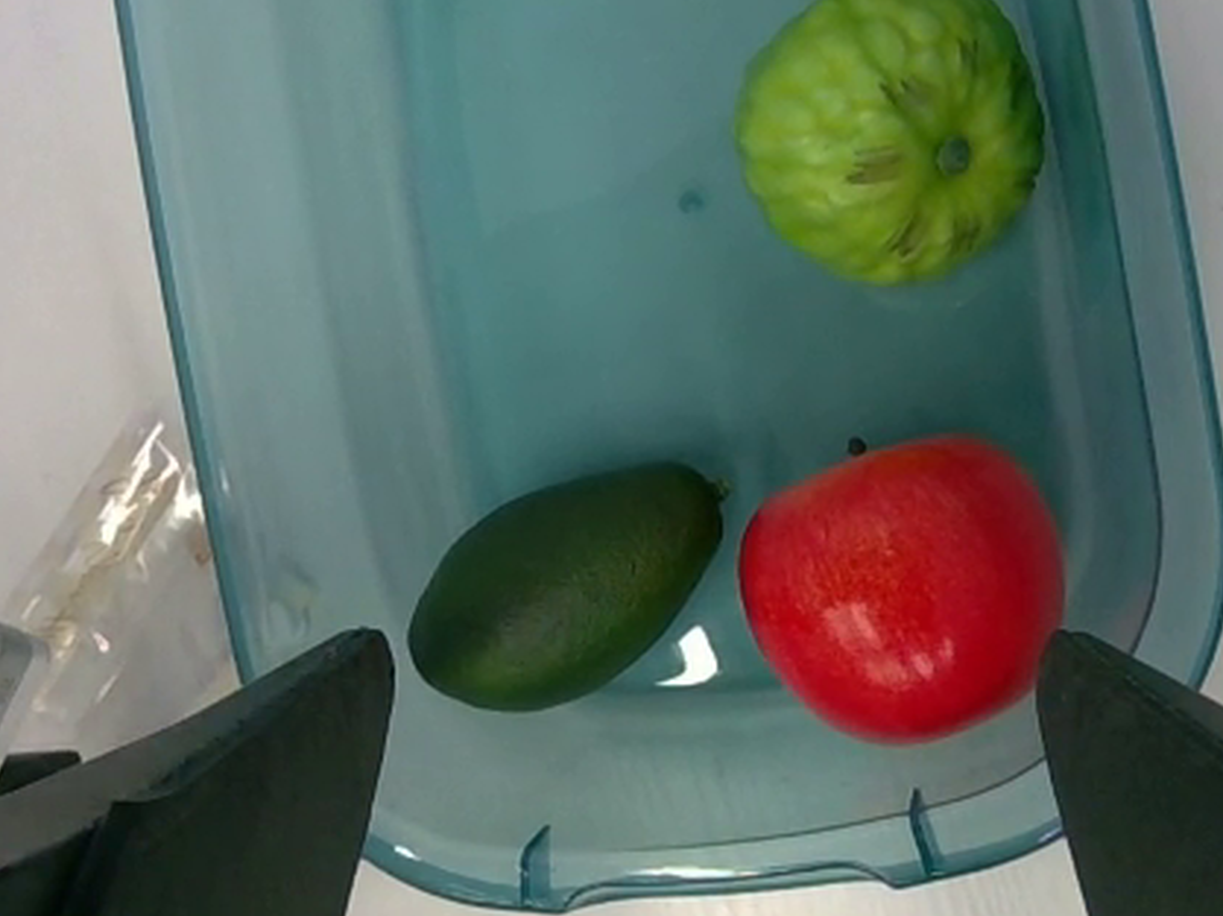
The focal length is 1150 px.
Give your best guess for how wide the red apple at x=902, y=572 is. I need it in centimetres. about 7.5 centimetres
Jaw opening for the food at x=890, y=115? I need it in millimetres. about 72 millimetres
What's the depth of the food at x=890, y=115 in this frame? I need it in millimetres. about 258 millimetres
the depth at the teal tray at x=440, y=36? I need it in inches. about 14.6 inches
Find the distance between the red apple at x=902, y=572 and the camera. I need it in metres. about 0.256 metres
